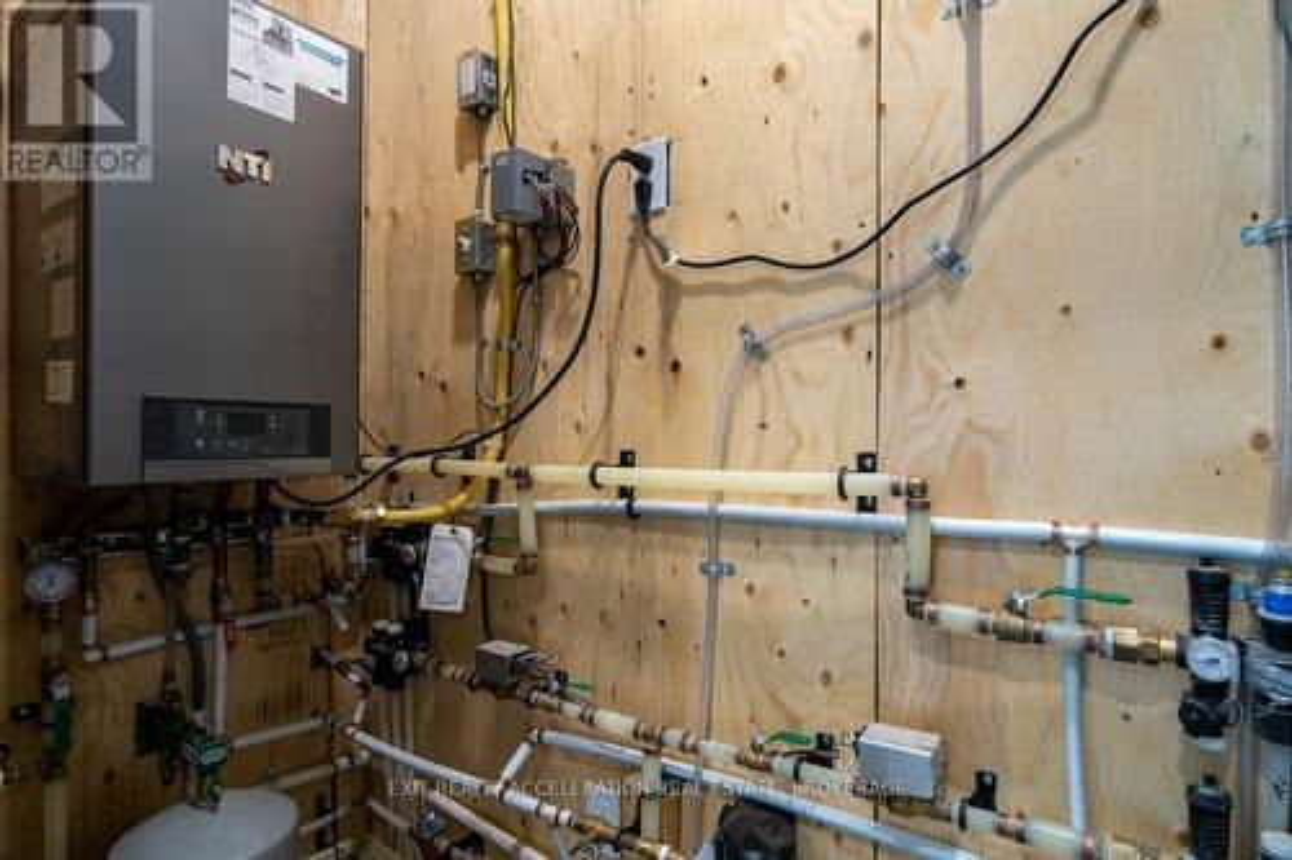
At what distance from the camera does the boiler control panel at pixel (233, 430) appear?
The boiler control panel at pixel (233, 430) sits about 50.0 inches away.
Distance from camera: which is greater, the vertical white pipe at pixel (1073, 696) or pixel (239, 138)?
My answer is pixel (239, 138).
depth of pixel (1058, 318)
Estimated at 40.2 inches.
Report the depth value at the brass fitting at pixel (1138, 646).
It's roughly 36.3 inches from the lens.
